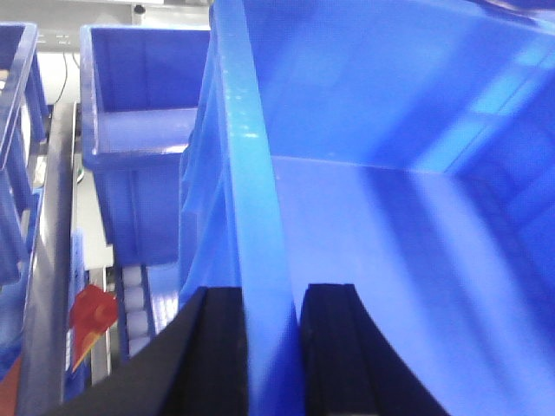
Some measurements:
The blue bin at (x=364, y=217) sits 0.369 m from the camera.
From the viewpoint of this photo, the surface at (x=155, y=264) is 0.611 m away.
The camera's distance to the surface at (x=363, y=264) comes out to 0.340 m.
